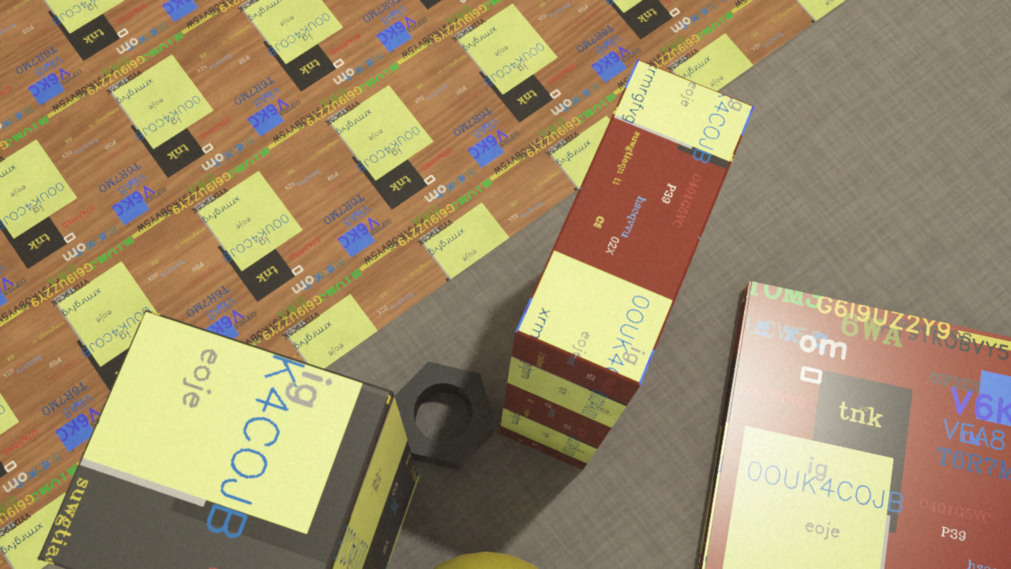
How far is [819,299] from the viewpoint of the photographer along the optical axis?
518mm

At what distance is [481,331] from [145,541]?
230 millimetres

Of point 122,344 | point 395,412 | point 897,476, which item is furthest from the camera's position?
point 122,344

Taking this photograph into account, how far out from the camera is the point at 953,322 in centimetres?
52.9

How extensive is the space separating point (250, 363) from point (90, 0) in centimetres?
114.2

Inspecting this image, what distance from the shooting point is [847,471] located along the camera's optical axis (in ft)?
1.630

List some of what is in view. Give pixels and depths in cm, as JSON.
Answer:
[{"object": "nut", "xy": [459, 386], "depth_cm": 49.3}]

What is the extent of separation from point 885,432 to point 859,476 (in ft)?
0.074

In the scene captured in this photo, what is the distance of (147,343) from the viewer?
328mm

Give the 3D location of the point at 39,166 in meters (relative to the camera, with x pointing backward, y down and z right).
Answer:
(-1.283, -0.127, -0.502)

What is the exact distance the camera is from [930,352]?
512 mm

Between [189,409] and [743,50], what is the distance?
1.126 m

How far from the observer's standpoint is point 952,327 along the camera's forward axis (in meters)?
0.516

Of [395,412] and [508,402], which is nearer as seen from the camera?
[395,412]

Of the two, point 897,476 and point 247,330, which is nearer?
point 897,476

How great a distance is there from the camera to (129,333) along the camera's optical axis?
1234 mm

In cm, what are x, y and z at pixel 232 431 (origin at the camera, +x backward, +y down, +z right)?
(-32.2, 4.0, -7.4)

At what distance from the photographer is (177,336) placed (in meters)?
0.329
